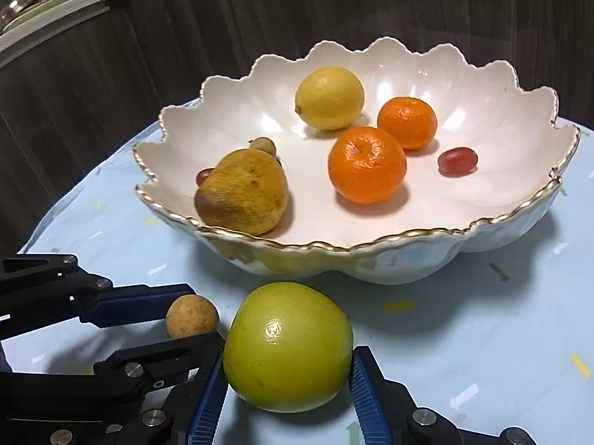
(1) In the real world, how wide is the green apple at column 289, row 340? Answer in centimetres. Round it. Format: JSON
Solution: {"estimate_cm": 4}
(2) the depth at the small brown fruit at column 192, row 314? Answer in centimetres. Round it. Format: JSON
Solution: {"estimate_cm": 14}
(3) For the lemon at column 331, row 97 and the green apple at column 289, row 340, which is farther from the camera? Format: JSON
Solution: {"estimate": "lemon"}
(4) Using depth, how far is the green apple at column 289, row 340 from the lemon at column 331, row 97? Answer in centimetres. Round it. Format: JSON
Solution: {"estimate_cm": 20}
